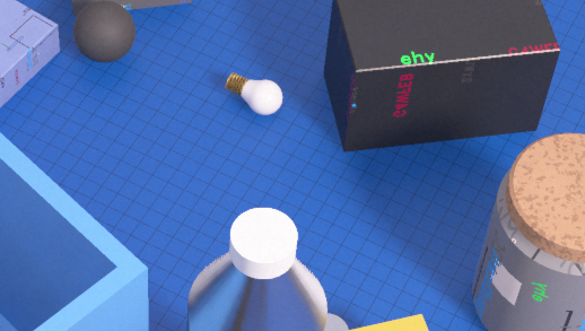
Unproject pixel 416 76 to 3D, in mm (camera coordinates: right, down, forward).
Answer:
(73, -53, 954)

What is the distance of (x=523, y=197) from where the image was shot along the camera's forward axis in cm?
84.9

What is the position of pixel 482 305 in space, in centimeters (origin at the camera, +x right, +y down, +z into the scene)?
(10.8, 7.9, 91.9)

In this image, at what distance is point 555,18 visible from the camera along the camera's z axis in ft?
3.547

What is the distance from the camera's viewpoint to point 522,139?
1.018 metres

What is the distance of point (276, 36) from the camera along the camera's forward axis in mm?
1056

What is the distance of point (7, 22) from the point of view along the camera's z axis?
1013 mm

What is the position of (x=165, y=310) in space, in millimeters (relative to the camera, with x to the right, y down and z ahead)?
(-73, 83, 925)

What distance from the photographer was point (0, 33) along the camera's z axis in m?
1.007

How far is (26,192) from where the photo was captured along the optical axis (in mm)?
772

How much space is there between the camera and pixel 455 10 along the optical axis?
38.30 inches

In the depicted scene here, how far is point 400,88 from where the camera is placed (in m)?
0.960

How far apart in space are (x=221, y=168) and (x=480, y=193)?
159mm
